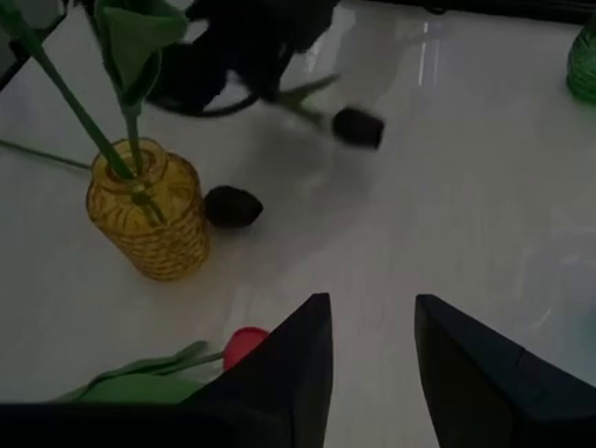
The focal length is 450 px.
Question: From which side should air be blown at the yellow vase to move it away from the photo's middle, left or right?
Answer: right

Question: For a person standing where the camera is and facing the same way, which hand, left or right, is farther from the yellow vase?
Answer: right

